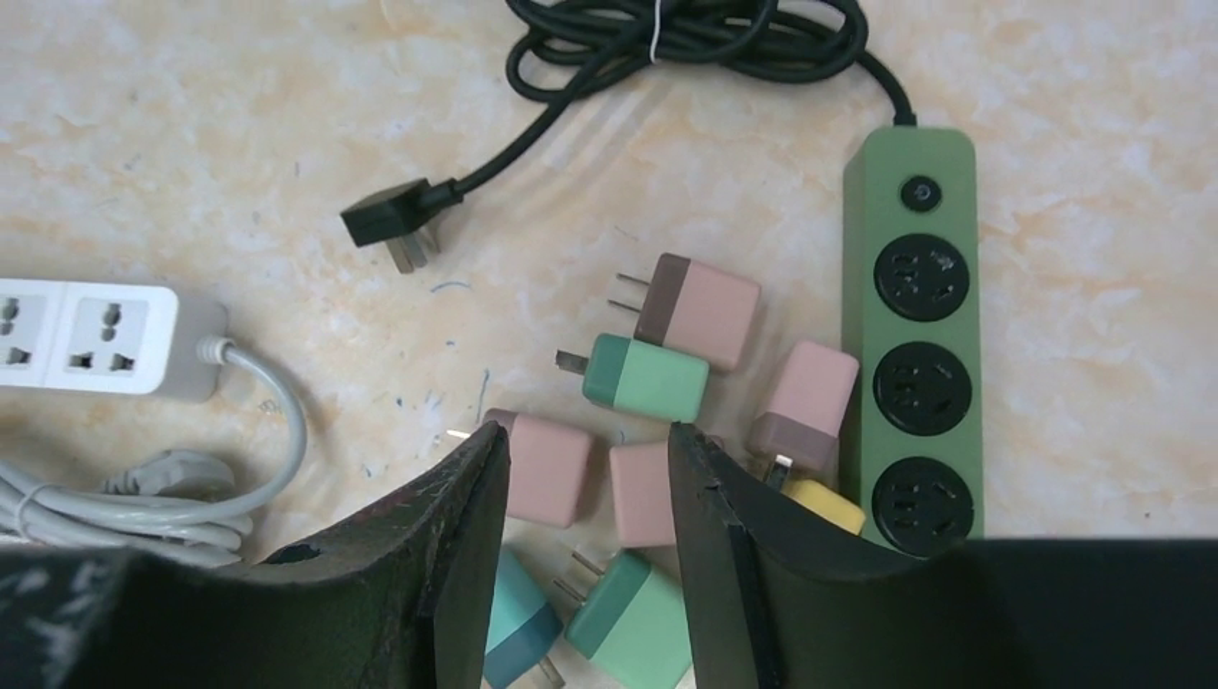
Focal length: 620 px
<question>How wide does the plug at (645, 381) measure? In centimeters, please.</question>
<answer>roughly 2.7 centimeters</answer>
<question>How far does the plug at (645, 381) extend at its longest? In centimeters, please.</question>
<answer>roughly 6.3 centimeters</answer>
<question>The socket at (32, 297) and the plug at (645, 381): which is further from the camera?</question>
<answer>the socket</answer>
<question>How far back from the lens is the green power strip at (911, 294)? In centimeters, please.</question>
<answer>roughly 24.6 centimeters</answer>
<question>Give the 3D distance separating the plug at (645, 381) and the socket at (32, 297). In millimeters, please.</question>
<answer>roughly 278 millimeters</answer>
